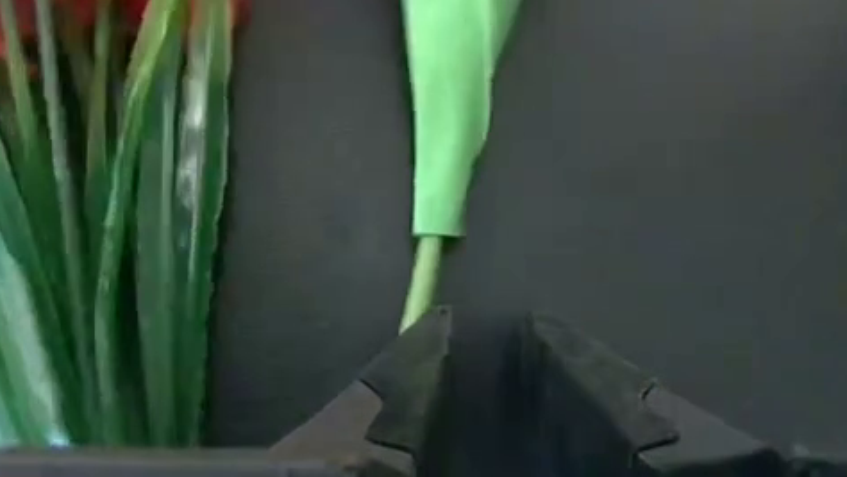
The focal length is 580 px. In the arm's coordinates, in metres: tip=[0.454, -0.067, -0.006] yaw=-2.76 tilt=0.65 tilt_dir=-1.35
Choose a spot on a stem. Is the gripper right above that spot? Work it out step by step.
Stem: pixel (427, 256)
Spot straight below the gripper: (495, 338)
Gap right in the picture ≈ -0.014 m
Gap up in the picture ≈ 0.014 m
Picture right, in the arm's axes = (cos(yaw), sin(yaw)) = (cos(-2.76), sin(-2.76)) = (-0.928, -0.372)
Picture up, in the arm's axes = (-sin(yaw), cos(yaw)) = (0.372, -0.928)
Move = gap right × picture right + gap up × picture up = -0.014 × (-0.928, -0.372) + 0.014 × (0.372, -0.928) = (0.018, -0.008) m
New position = tip + move = (0.454, -0.067) + (0.018, -0.008) = (0.472, -0.075) m
Length of the move = √(0.018² + (-0.008)²) = 0.01970 m
Lined up (within 0.02 m)? 0.01970 < 0.02, so yes
